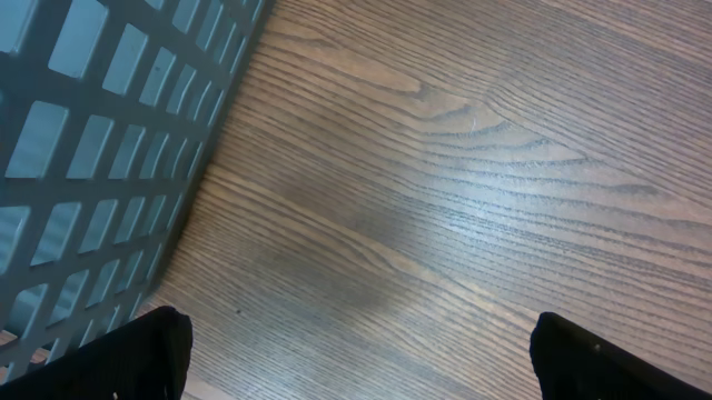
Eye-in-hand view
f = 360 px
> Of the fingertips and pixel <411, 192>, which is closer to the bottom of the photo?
the fingertips
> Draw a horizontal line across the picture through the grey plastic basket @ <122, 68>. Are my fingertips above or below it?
below
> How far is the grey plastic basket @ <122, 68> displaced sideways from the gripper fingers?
8.9 cm to the left
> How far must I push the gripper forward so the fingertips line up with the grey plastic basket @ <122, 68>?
7.5 cm
